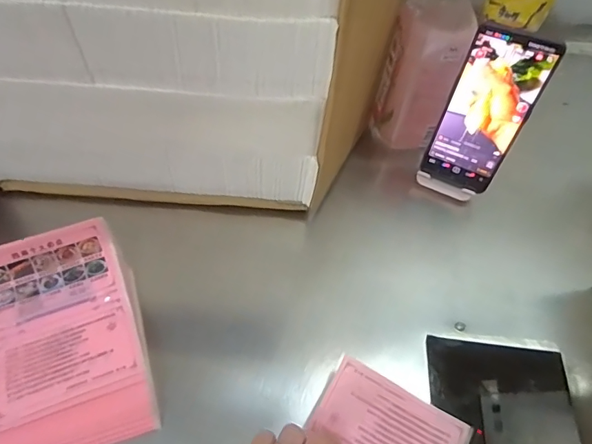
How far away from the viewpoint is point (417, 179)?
0.53 m

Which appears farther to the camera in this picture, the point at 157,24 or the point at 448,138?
the point at 448,138

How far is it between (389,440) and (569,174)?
1.328ft

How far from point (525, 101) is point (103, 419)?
474 millimetres

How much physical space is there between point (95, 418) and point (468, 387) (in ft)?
1.46

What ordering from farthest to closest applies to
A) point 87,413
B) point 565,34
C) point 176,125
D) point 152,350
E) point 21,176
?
point 565,34
point 152,350
point 21,176
point 176,125
point 87,413

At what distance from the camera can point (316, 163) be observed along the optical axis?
433 millimetres

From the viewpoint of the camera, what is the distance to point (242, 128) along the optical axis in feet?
1.35

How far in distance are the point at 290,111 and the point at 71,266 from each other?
25.1 centimetres

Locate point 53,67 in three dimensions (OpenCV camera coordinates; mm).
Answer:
(-208, -131, 366)

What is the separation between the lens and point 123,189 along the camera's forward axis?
48.2 centimetres

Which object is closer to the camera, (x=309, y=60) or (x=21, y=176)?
(x=309, y=60)

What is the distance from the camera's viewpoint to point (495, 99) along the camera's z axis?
44.6cm

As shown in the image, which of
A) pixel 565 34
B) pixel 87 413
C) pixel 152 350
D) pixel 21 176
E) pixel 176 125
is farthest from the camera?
pixel 565 34

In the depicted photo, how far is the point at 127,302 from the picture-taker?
1.270 feet

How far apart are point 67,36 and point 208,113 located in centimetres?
12.4

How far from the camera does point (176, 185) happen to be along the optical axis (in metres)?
0.47

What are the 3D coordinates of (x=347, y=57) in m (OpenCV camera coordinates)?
(0.040, -0.129, 0.356)

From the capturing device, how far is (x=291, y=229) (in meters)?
0.52

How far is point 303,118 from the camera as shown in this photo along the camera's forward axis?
39.7cm

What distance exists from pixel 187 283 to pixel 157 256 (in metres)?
0.06

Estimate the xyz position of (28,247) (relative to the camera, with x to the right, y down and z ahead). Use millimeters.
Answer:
(-247, 24, 381)
